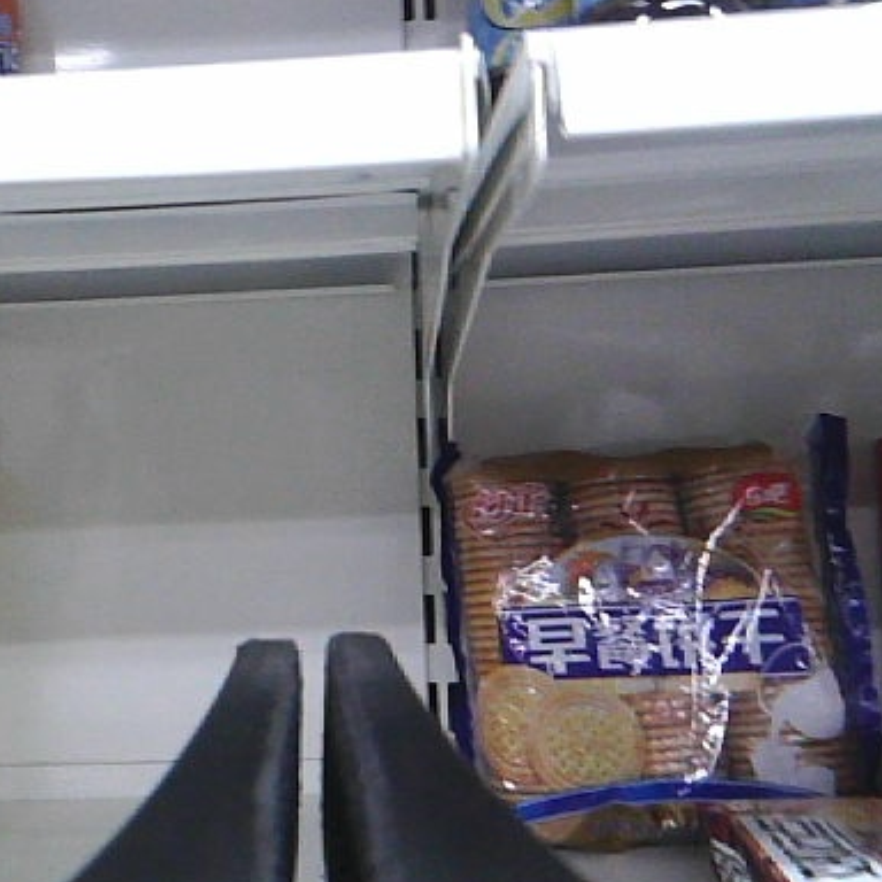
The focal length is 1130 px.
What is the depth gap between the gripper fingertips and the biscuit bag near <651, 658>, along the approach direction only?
35.4cm.
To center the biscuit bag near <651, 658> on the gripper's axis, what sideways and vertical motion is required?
16.5cm to the right, 21.6cm down.
